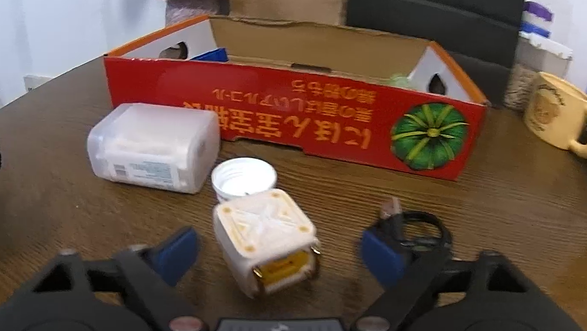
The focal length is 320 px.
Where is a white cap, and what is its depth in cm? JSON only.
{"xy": [243, 179], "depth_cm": 20.1}
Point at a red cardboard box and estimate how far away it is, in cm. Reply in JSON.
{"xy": [293, 112], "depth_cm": 23.7}
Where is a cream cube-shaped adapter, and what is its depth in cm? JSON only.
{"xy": [267, 239], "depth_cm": 13.9}
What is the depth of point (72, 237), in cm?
16.6
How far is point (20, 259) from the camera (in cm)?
14.3
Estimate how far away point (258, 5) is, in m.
0.489
